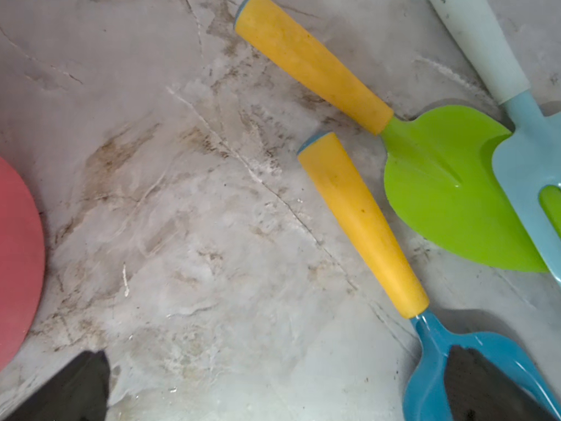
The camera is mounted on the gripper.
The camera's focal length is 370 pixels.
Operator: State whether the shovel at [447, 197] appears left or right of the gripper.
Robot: Right.
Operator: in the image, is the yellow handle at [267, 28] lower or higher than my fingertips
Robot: Higher.
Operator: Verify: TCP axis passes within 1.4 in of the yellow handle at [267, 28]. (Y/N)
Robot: N.
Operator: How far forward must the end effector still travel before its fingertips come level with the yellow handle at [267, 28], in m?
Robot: 0.145 m.
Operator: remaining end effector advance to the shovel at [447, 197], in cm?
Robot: 11.2 cm.
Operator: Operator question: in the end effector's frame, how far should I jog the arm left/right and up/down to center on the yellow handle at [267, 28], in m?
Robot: Left 0.008 m; up 0.057 m.
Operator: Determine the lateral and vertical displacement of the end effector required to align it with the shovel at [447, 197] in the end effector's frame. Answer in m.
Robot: Right 0.091 m; down 0.022 m.
